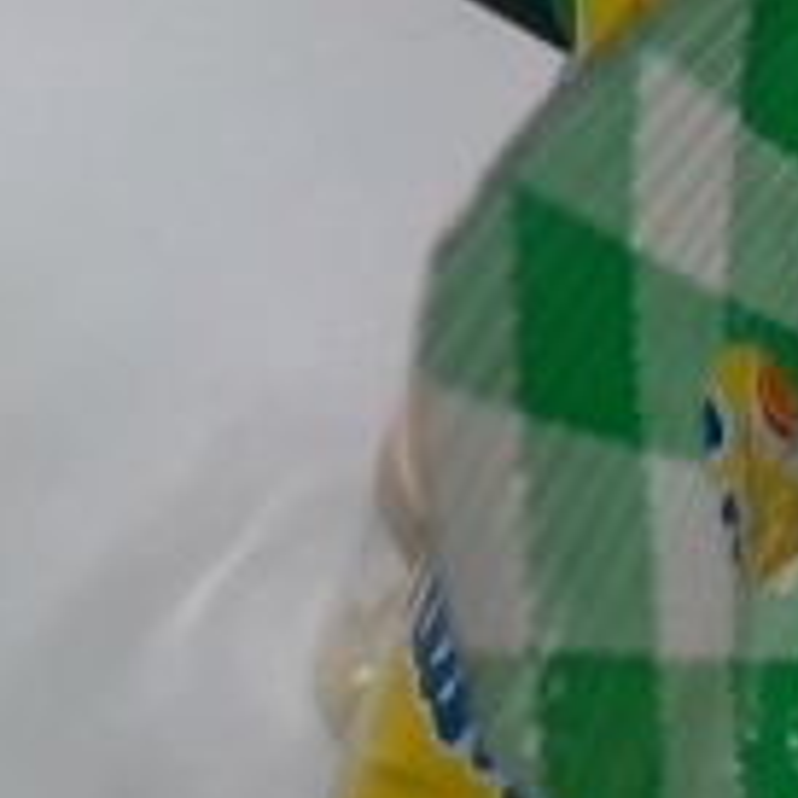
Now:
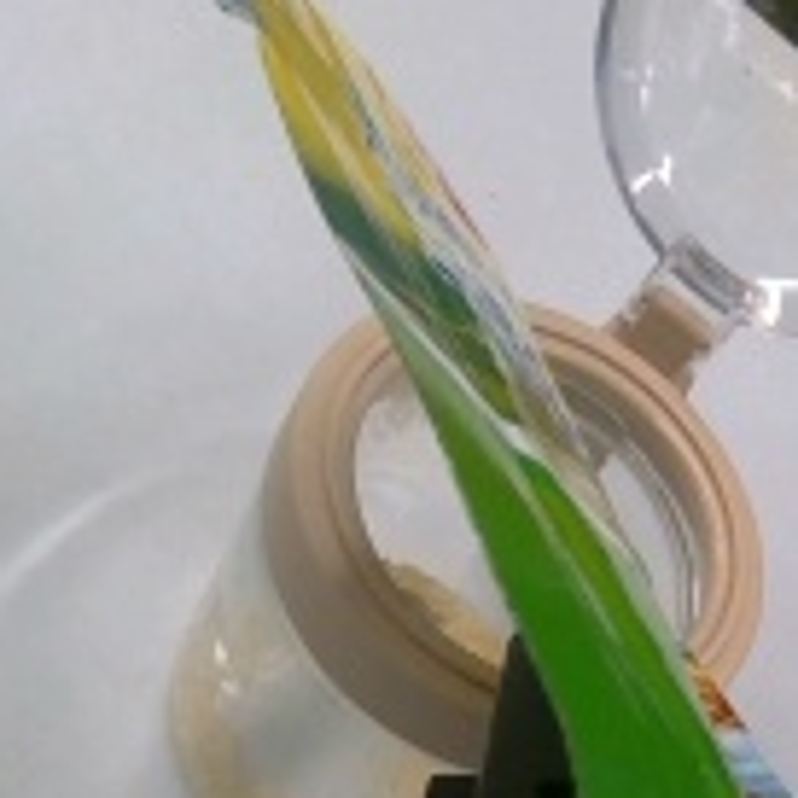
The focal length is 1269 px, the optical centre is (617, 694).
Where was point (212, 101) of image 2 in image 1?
[252, 259]
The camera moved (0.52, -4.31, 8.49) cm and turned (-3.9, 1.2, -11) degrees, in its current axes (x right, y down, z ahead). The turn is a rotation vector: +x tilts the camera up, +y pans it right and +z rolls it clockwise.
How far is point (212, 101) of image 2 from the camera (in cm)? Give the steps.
In image 1: (252, 259)
Lens distortion: small
With the camera's turn undone = (252, 259) rotated by (3.9, -1.2, 11) degrees = (314, 91)
Shift in x = 314 - 212 = 102 px
Pixels from centre = 314 - 617 = -303 px
Depth = (focal length · move right - pixels from centre · move ahead) / shift = (1269 · 0.52 - (-303) · 8.49) / 102 = (659.88 - (-2572.47)) / 102 = 3232.35 / 102 = 31.7 cm
